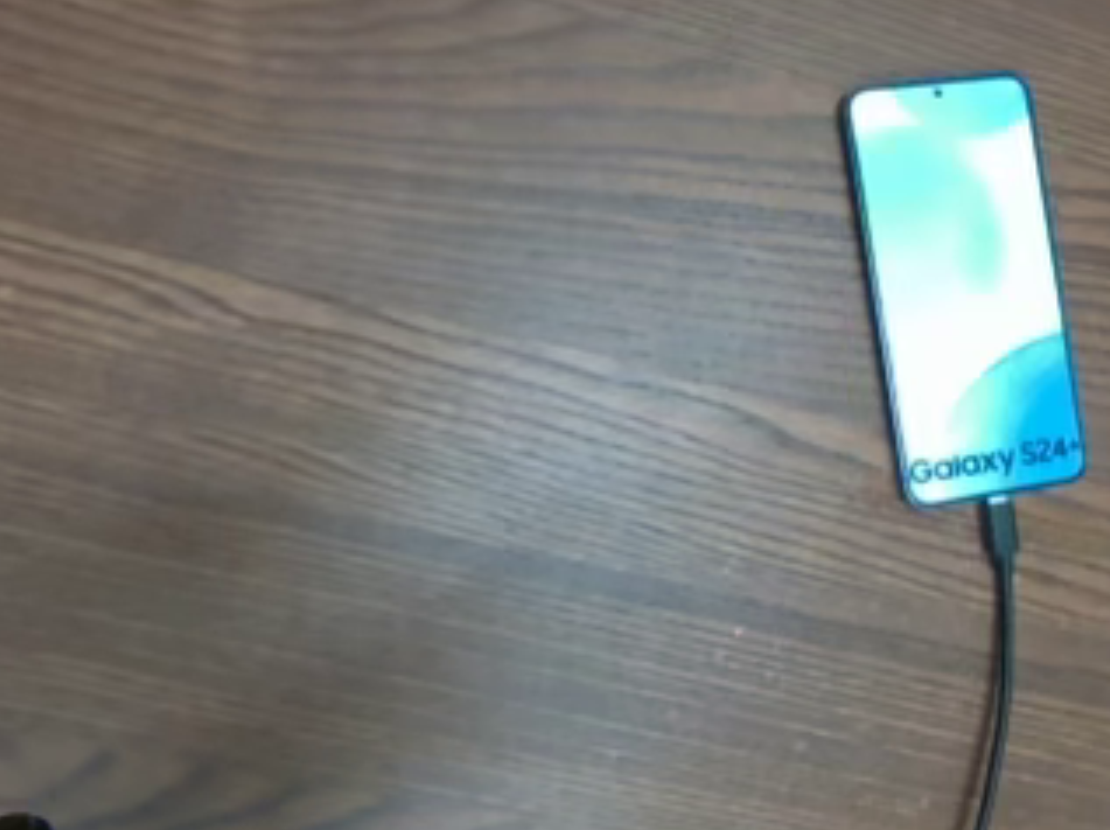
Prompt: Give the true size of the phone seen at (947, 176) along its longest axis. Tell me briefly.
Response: Roughly 155 millimeters at its longest.

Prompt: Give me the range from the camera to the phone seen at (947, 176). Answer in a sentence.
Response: It's about 423 millimeters away.

